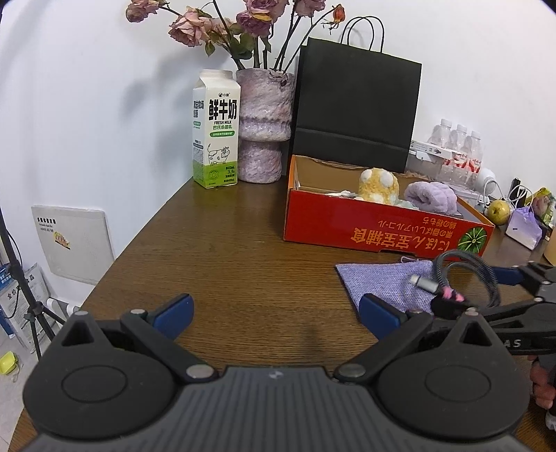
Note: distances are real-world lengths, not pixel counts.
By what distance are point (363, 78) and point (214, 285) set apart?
0.472 meters

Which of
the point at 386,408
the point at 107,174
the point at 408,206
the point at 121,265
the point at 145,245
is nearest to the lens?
the point at 386,408

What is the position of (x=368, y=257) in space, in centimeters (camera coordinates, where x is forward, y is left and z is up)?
(32.1, -12.0, -3.3)

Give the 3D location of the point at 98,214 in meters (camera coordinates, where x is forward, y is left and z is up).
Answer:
(0.694, 0.575, 0.056)

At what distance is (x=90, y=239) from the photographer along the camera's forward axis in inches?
28.91

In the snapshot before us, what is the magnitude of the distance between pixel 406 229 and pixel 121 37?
80.2 centimetres

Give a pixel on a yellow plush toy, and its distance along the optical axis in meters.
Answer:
(378, 187), 0.336 meters

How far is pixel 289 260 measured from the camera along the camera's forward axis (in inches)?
11.82

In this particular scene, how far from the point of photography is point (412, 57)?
1.594 feet

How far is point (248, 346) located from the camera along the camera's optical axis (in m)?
0.189

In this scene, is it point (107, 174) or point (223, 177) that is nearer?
point (223, 177)

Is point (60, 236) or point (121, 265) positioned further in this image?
point (60, 236)

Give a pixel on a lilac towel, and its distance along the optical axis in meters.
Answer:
(431, 196), 0.339 meters

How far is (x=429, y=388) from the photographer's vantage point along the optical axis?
4.6cm

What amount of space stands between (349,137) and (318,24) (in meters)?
0.305

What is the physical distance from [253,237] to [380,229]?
0.167 meters

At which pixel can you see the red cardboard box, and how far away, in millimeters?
(375, 226), 312 millimeters

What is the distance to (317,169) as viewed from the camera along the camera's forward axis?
1.666 ft

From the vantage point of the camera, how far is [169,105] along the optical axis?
561 millimetres

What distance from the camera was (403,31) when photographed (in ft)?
1.485

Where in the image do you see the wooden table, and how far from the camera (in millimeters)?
(226, 250), 306 millimeters
